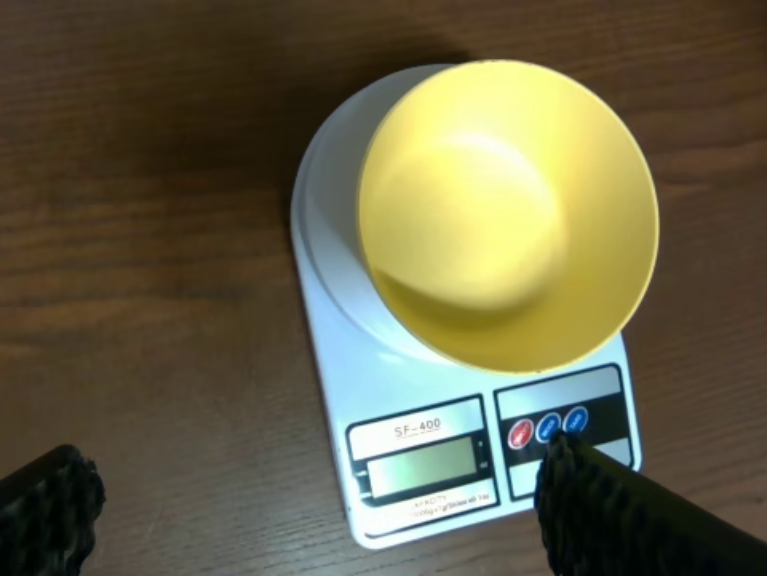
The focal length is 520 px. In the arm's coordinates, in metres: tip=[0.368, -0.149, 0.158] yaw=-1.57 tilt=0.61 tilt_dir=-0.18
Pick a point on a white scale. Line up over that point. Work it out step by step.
White scale: at (445, 426)
Going straight down, the gripper lands at: (275, 402)
Offset right in the image ≈ 0.079 m
Offset up in the image ≈ -0.009 m
Image right, in the arm's axes = (cos(yaw), sin(yaw)) = (cos(-1.57), sin(-1.57)) = (0.001, -1.000)
Image up, in the arm's axes = (-sin(yaw), cos(yaw)) = (1.000, 0.001)
Move = offset right × image right + offset up × image up = 0.079 × (0.001, -1.000) + (-0.009) × (1.000, 0.001) = (-0.009, -0.079) m
Goal = tip + move = (0.368, -0.149) + (-0.009, -0.079) = (0.359, -0.228) m
Distance to move = √((-0.009)² + (-0.079)²) = 0.080 m
Lined up to begin with (within 0.02 m)? 0.080 ≥ 0.02, so no
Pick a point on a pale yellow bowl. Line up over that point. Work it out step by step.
Pale yellow bowl: at (508, 215)
Going straight down, the gripper lands at: (275, 402)
Offset right in the image ≈ 0.105 m
Offset up in the image ≈ 0.089 m
Image right, in the arm's axes = (cos(yaw), sin(yaw)) = (cos(-1.57), sin(-1.57)) = (0.001, -1.000)
Image up, in the arm's axes = (-sin(yaw), cos(yaw)) = (1.000, 0.001)
Move = offset right × image right + offset up × image up = 0.105 × (0.001, -1.000) + 0.089 × (1.000, 0.001) = (0.089, -0.105) m
Goal = tip + move = (0.368, -0.149) + (0.089, -0.105) = (0.457, -0.254) m
Distance to move = √(0.089² + (-0.105)²) = 0.138 m
Lined up to begin with (within 0.02 m)? 0.138 ≥ 0.02, so no
